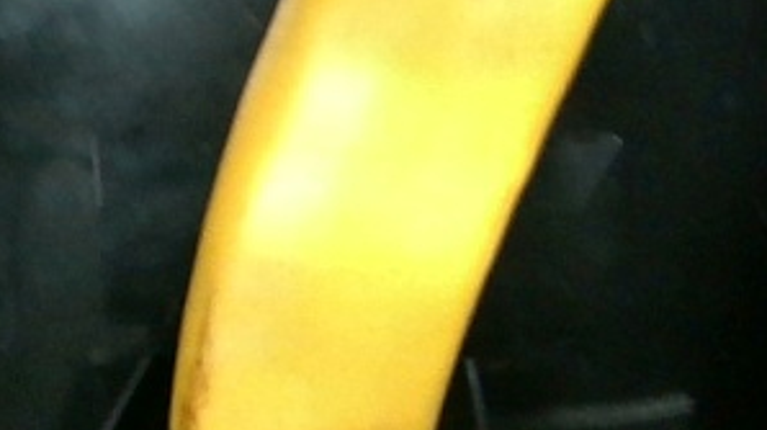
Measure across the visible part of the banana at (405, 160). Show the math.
Actual size ≈ 3.5 cm
Edges: (237, 107), (519, 197)
Size in pixels = √((519 − 237)² + (197 − 107)²) = 296 px
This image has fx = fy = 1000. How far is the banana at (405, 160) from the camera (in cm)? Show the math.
Distance = focal length × actual size ÷ size in pixels = 1000 × 3.5 ÷ 296 = 11.8 cm
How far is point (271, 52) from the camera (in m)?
0.12
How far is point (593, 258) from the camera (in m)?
0.15
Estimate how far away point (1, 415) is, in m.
0.16
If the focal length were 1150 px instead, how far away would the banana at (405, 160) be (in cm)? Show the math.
Distance = focal length × actual size ÷ size in pixels = 1150 × 3.5 ÷ 296 = 13.6 cm
